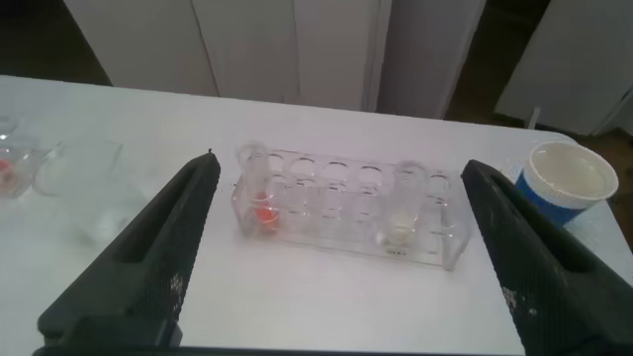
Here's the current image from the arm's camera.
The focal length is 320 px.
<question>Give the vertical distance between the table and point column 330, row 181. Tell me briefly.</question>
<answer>Its height is 6.1 centimeters.</answer>
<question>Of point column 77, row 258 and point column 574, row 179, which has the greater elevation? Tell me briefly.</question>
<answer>It's point column 574, row 179.</answer>
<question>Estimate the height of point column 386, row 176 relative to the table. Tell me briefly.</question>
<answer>Its height is 6.7 centimeters.</answer>
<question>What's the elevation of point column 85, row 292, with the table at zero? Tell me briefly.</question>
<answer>It's 26.7 centimeters up.</answer>
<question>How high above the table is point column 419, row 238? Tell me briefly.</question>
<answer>Its height is 2.1 centimeters.</answer>
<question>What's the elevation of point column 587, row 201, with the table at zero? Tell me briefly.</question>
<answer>It's 8.3 centimeters up.</answer>
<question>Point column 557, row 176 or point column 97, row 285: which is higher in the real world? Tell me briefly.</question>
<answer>Point column 97, row 285 is higher.</answer>
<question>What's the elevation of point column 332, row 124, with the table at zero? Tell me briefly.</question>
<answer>Its height is 0.0 centimeters.</answer>
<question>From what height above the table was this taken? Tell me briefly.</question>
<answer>The camera is at 33.2 centimeters.</answer>
